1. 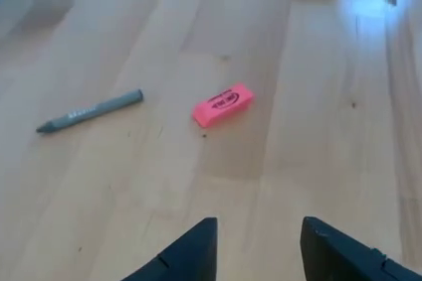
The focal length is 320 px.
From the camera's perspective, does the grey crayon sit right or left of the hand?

left

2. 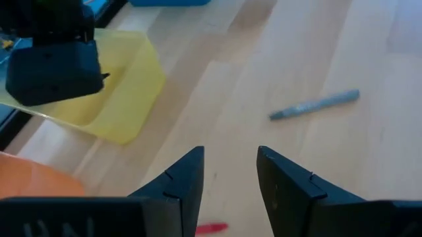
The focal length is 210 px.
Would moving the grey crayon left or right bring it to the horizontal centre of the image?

left

